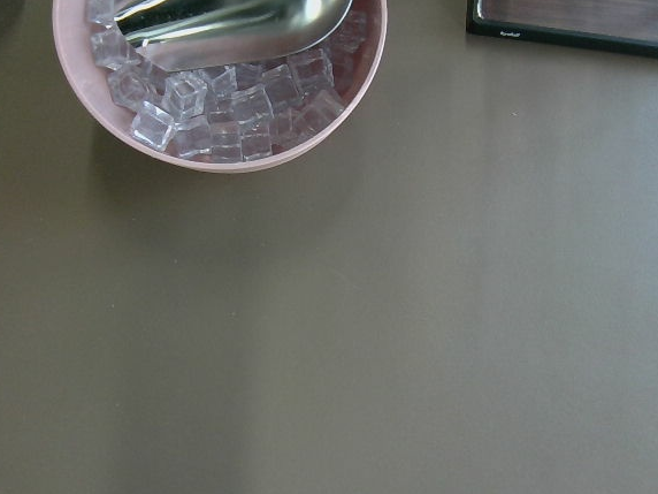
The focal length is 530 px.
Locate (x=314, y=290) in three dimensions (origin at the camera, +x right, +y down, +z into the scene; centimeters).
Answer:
(-1.1, 3.2, 39.6)

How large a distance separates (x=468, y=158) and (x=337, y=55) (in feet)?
0.44

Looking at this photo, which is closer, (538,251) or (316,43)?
(316,43)

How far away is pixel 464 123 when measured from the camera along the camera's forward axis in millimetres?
418

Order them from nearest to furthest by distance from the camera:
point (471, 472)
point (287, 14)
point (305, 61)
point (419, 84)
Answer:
1. point (287, 14)
2. point (305, 61)
3. point (471, 472)
4. point (419, 84)

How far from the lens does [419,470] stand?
0.38 metres

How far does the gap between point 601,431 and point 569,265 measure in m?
0.12

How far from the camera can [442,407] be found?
15.37 inches

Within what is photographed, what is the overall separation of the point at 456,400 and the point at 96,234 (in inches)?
11.46

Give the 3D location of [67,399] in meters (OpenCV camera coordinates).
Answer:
(-0.184, 0.107, 0.378)

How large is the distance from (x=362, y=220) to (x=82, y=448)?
256mm

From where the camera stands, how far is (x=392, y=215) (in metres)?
0.41

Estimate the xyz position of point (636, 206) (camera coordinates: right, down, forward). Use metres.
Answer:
(0.243, -0.032, 0.416)

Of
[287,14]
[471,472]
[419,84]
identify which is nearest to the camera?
[287,14]

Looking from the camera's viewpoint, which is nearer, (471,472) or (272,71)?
(272,71)

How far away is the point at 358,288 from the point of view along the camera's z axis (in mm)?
398

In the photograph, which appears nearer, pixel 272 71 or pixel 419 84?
pixel 272 71

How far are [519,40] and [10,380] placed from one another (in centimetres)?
46.4

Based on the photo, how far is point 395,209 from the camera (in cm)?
40.7

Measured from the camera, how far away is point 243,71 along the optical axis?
351 millimetres

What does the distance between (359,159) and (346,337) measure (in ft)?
0.45

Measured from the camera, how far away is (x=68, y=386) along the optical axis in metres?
0.38

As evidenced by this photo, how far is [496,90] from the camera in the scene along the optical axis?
42.3 cm
